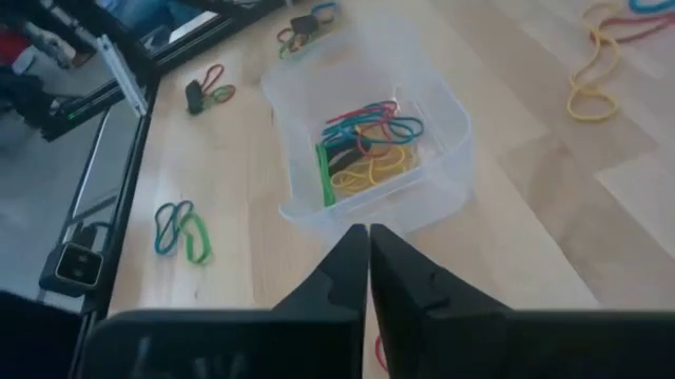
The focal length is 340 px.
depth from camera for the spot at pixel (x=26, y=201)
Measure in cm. About 267.5 cm.
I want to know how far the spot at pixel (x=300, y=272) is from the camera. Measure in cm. I'd estimate 29.5 cm.
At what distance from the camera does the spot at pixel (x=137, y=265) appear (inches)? Close to 15.3 in.
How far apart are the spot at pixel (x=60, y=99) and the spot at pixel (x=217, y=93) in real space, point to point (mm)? ~430 mm
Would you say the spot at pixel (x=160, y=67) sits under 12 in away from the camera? no
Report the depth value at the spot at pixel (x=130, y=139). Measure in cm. 57.1 cm or so.
